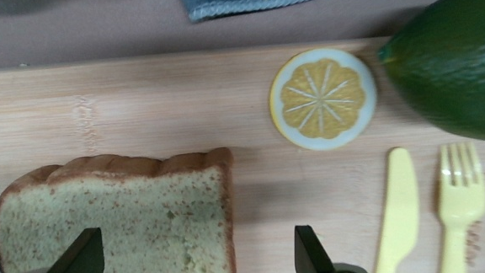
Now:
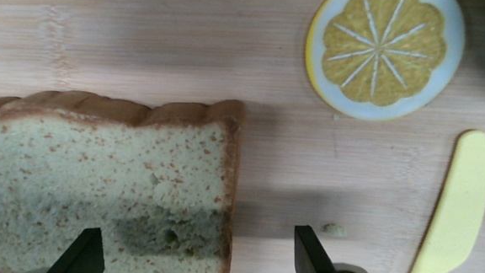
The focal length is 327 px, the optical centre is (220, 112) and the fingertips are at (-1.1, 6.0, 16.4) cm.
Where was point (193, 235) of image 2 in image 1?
[205, 255]
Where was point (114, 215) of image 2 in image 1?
[141, 248]
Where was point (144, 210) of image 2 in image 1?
[165, 240]
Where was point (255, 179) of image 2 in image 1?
[247, 205]
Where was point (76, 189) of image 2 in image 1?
[110, 231]
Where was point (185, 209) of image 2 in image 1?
[196, 235]
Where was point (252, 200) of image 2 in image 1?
[246, 222]
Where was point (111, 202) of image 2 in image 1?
[139, 238]
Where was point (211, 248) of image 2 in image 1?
[220, 263]
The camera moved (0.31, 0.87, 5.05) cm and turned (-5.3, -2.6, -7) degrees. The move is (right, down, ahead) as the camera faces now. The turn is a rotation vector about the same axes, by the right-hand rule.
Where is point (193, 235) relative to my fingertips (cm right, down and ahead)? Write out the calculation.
Match in image 1: (205, 255)
Lens distortion: small
Without the rotation = (205, 255) rotated by (5.3, 2.6, 7) degrees = (205, 218)
Shift in y = 218 - 235 = -17 px
Pixels from centre = 218 - 112 = 106 px
Depth = (focal length · move down - pixels from centre · move ahead) / shift = (327 · 0.87 - 106 · 5.05) / (-17) = (284.49 - 535.3) / (-17) = -250.81 / (-17) = 14.8 cm
Right of the camera = (x - centre x) · depth / focal length = (193 - 220) · 14.8 / 327 = -1.2 cm
Down from the camera = (y - centre y) · depth / focal length = (235 - 112) · 14.8 / 327 = 5.6 cm
Offset = (right, down, depth) - fingertips = (-1.2, 5.6, 14.8) - (-1.1, 6.0, 16.4) = (-0.1, -0.4, -1.6) cm
Between the fingers? yes
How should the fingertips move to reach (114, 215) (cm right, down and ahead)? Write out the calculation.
Match in image 1: (141, 248)
Lens distortion: small
Without the rotation = (141, 248) rotated by (5.3, 2.6, 7) degrees = (145, 203)
Shift in x = 145 - 114 = 31 px
Pixels from centre = 145 - 220 = -75 px
Depth = (focal length · move right - pixels from centre · move ahead) / shift = (327 · 0.31 - (-75) · 5.05) / 31 = (101.37 - (-378.75)) / 31 = 480.12 / 31 = 15.5 cm
Right of the camera = (x - centre x) · depth / focal length = (114 - 220) · 15.5 / 327 = -5.0 cm
Down from the camera = (y - centre y) · depth / focal length = (215 - 112) · 15.5 / 327 = 4.9 cm
Offset = (right, down, depth) - fingertips = (-5.0, 4.9, 15.5) - (-1.1, 6.0, 16.4) = (-3.9, -1.1, -0.9) cm
Between the fingers? maybe
